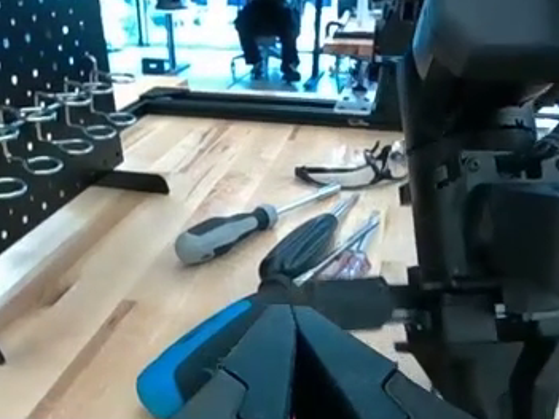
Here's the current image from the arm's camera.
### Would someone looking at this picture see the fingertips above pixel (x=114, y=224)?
No.

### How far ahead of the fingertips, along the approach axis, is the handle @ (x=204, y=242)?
28.4 centimeters.

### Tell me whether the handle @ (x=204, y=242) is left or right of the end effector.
Left.

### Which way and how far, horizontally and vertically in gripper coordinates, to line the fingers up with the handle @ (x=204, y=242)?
Left by 4.1 centimeters, down by 8.4 centimeters.

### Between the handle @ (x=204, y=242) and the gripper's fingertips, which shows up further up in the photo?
The handle @ (x=204, y=242).

